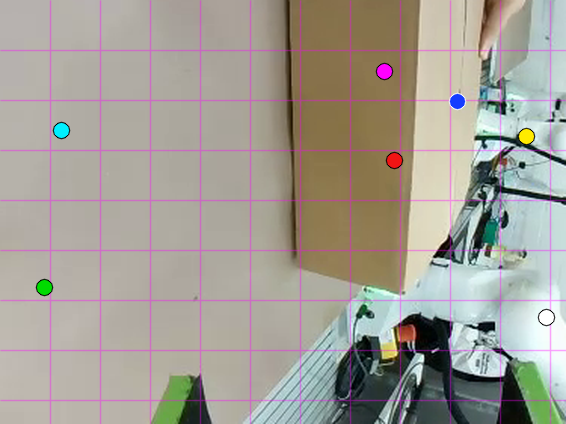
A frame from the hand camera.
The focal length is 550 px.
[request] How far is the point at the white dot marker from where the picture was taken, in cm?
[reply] About 83.8 centimetres from the camera.
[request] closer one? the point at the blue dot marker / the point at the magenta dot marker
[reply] The point at the magenta dot marker is in front.
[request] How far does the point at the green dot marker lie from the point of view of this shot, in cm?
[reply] 24.9 centimetres from the camera.
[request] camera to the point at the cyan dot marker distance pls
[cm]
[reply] It's 24.0 centimetres away.
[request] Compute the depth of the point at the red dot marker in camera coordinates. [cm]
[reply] Maybe 39.0 centimetres.
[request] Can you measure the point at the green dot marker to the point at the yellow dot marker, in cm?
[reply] Estimated: 194.3 centimetres.
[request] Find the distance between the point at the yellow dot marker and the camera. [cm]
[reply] Looks like 187.7 centimetres.
